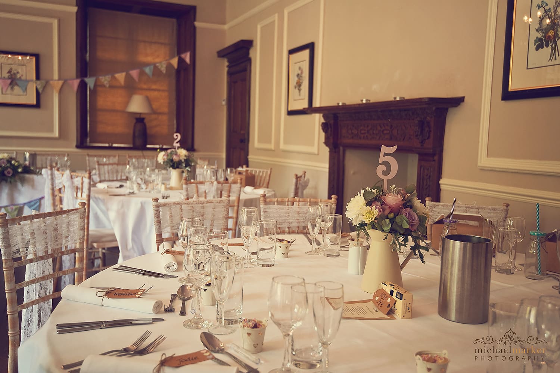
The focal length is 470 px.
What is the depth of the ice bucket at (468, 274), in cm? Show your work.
Edges: (467, 234), (461, 323)
Actual size across the view ≈ 23.8 cm
Size in the image = √((467 − 461)² + (323 − 234)²) = 89 px
Distance = focal length × actual size / size in the image = 470 × 23.8 / 89 = 125.7 cm
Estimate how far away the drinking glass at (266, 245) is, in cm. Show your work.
Edges: (267, 219), (265, 267)
Actual size across the view ≈ 18.1 cm
Size in the image = √((267 − 265)² + (267 − 219)²) = 48 px
Distance = focal length × actual size / size in the image = 470 × 18.1 / 48 = 177.2 cm
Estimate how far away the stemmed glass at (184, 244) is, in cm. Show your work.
Edges: (193, 217), (180, 282)
Actual size across the view ≈ 22.2 cm
Size in the image = √((193 − 180)² + (282 − 217)²) = 66 px
Distance = focal length × actual size / size in the image = 470 × 22.2 / 66 = 158.1 cm
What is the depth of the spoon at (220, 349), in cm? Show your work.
Edges: (202, 331), (257, 372)
Actual size across the view ≈ 15.7 cm
Size in the image = √((257 − 202)² + (372 − 331)²) = 69 px
Distance = focal length × actual size / size in the image = 470 × 15.7 / 69 = 106.9 cm
